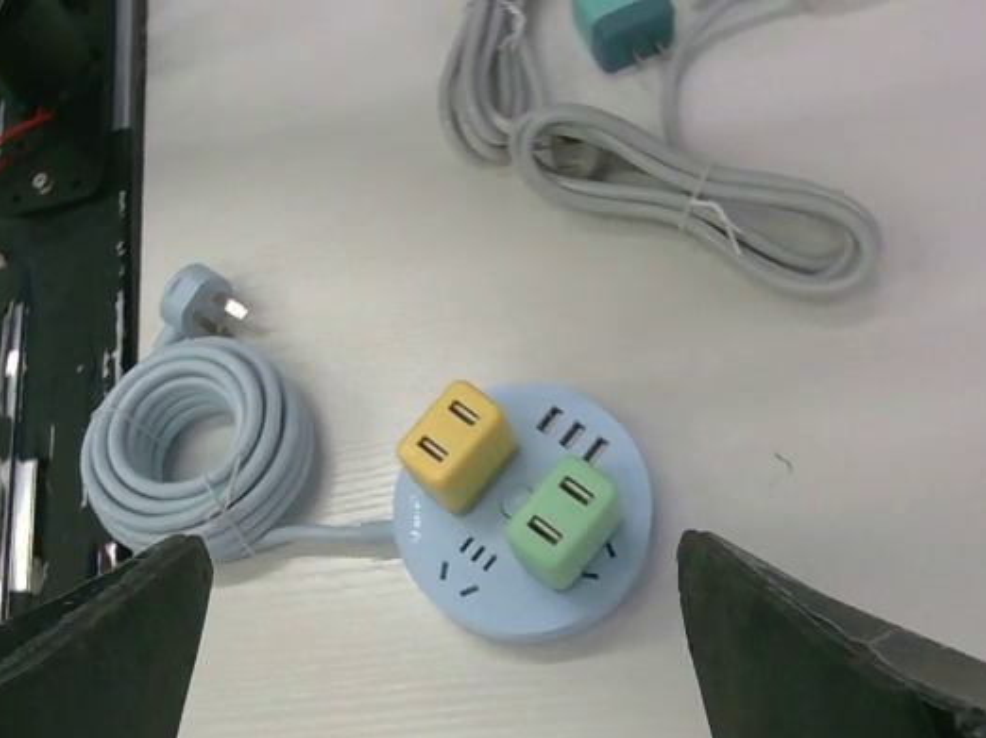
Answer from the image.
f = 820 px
Sideways, where's the yellow plug compared to the fingertips (centimeters)?
0.6 cm right
From this vantage point, how far off is the socket at [493, 599] (centimeters)?
Approximately 32.8 cm
How much further along its pointing direction must the tool tip go to reach the level of the yellow plug (centimeters)?
Approximately 11.3 cm
Gripper needs to go left or right to reach the socket at [493, 599]?
Right
